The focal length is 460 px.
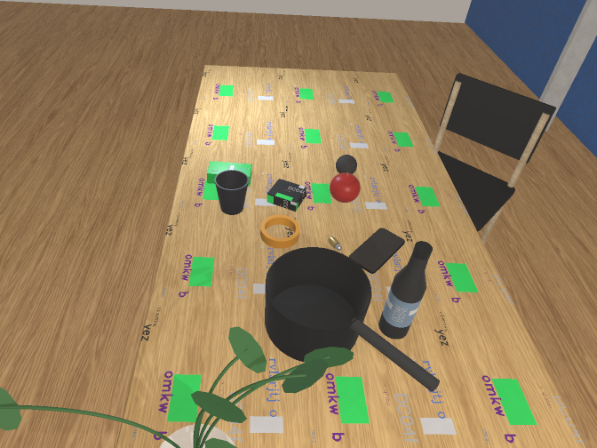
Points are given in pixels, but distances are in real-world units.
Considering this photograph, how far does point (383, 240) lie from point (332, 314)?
0.266 m

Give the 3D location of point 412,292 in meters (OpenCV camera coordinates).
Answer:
(0.204, 0.122, 0.833)

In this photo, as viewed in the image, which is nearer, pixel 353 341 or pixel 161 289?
pixel 353 341

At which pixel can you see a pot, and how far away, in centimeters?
(325, 303), 97.3 centimeters

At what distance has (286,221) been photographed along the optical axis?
3.743 feet

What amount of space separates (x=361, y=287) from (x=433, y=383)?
25.7cm

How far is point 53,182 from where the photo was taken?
2.574m

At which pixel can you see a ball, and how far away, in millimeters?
(346, 164), 1287 millimeters

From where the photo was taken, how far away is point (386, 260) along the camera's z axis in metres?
1.080

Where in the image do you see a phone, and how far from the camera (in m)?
(377, 250), 1.101 m

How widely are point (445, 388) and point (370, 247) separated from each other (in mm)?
363

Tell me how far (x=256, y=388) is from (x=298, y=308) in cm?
44.0

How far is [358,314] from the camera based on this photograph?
94.1 cm

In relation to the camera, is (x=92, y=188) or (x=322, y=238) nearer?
(x=322, y=238)

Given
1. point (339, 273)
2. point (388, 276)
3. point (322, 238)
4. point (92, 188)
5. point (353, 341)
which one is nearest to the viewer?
point (353, 341)

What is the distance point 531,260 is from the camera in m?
2.440

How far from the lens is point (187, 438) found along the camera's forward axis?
0.639 metres

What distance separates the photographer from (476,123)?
208.6cm

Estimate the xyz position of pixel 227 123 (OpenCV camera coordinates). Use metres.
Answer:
(-0.233, -0.332, 1.498)

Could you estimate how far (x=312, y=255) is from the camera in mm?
949

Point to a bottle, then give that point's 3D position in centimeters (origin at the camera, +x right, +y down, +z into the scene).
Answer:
(406, 293), at (19.4, 12.6, 83.6)
